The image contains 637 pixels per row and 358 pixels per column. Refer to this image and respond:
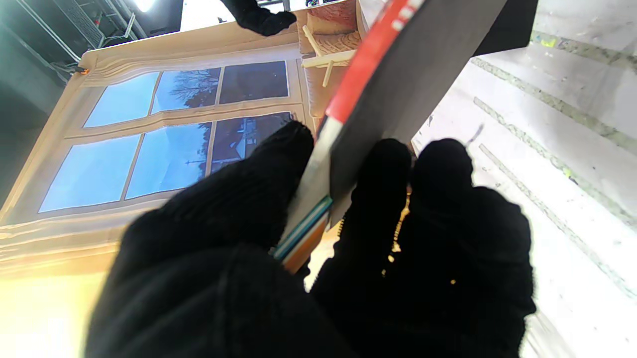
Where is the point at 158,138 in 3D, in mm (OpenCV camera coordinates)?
(-449, -123, 764)

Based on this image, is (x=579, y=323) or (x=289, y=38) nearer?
(x=579, y=323)

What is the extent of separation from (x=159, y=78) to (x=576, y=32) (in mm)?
1080

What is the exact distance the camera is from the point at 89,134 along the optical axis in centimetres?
79.2

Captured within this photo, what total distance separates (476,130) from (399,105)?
27.3 cm

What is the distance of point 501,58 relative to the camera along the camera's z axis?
265 mm

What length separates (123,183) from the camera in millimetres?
675

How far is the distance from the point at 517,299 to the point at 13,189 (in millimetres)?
1037

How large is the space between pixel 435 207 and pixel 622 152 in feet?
0.593

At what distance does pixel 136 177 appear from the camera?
687 mm

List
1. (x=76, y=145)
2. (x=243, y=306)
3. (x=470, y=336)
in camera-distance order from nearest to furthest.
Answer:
(x=243, y=306) < (x=470, y=336) < (x=76, y=145)

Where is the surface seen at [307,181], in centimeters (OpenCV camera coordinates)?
(-0.3, 0.0, 8.4)

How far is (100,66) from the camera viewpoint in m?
0.991

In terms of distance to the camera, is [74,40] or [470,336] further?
[74,40]

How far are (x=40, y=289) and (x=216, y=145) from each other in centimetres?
46.8

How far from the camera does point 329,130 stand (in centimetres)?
8.1

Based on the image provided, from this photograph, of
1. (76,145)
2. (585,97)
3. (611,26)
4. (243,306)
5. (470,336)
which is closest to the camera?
(243,306)

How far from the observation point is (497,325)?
0.082m

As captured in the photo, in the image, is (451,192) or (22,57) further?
(22,57)

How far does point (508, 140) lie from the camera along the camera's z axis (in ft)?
0.906

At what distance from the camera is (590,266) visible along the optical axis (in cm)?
21.0

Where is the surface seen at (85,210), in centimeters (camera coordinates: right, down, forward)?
(-54.4, 6.8, 63.1)

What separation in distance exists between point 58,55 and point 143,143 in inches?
105.13
